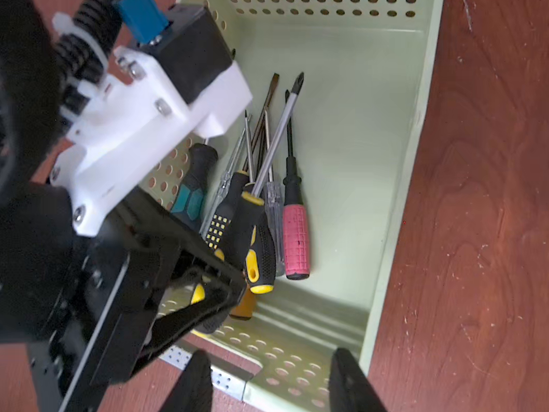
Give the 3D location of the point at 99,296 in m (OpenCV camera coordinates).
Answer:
(-0.061, 0.029, 0.125)

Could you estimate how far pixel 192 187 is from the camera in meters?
0.32

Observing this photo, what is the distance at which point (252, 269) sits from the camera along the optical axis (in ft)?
0.94

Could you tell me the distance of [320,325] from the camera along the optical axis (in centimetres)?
28.6

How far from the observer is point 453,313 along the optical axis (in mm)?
256

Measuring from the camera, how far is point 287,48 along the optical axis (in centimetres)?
33.1

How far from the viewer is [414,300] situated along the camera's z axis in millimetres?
266

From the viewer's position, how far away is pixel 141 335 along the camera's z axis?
0.13 m

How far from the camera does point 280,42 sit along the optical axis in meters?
0.34

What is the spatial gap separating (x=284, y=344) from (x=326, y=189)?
0.12 metres

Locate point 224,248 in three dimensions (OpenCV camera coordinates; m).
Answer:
(-0.042, 0.032, 0.298)

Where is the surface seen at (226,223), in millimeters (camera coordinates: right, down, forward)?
(-41, 13, 304)

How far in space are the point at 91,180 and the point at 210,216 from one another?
0.21 meters

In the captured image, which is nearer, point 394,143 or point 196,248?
point 196,248

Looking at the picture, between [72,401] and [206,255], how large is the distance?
6.6 cm

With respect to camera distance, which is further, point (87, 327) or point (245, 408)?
point (245, 408)

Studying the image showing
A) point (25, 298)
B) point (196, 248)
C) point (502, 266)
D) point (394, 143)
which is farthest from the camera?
point (394, 143)

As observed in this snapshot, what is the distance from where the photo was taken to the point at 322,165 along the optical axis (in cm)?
30.3

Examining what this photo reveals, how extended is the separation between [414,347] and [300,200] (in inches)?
5.23

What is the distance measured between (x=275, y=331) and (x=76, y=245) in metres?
0.20

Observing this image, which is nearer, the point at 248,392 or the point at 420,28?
the point at 248,392

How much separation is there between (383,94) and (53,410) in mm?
283

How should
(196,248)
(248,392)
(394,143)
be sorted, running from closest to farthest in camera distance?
(196,248) → (248,392) → (394,143)
